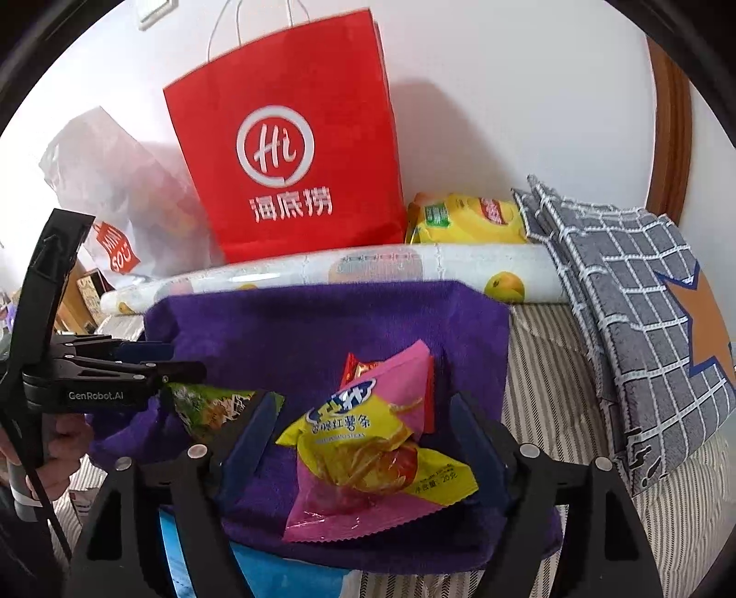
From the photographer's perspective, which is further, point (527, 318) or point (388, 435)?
point (527, 318)

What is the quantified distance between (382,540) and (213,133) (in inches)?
14.06

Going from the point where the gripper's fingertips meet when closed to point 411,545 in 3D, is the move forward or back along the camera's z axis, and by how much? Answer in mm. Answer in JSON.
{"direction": "back", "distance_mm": 19}

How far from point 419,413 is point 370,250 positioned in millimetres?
171

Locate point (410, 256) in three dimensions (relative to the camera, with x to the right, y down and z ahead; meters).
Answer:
(0.042, -0.056, 0.245)

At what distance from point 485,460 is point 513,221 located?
0.297 metres

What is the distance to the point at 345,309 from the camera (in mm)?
248

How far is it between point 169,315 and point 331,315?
20.0 centimetres

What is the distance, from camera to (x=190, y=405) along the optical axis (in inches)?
5.91

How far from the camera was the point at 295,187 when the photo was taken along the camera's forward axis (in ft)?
0.823

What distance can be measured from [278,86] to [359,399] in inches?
10.05

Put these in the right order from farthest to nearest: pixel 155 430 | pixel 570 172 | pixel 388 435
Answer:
pixel 570 172, pixel 155 430, pixel 388 435

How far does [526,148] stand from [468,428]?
0.384 m

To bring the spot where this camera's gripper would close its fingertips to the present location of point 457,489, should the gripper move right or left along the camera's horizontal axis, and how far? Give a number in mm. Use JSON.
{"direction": "right", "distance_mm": 45}

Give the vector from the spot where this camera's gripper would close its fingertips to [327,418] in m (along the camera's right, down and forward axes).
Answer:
(-0.017, 0.008, -0.006)

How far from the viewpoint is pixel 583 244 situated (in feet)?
0.573

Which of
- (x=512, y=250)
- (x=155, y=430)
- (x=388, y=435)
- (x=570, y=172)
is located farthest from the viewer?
(x=570, y=172)

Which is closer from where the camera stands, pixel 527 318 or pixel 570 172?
pixel 527 318

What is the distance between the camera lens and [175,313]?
0.916ft

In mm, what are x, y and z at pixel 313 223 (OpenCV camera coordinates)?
(-50, -99, 276)

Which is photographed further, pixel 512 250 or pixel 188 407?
pixel 512 250

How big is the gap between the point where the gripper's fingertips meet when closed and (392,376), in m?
0.019

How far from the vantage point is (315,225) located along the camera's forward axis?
27.8 centimetres

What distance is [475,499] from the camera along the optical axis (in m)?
0.113

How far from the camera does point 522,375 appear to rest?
19.5cm

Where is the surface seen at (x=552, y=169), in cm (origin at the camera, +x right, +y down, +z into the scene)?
(27.2, -21.7, 29.5)

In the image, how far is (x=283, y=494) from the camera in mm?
150
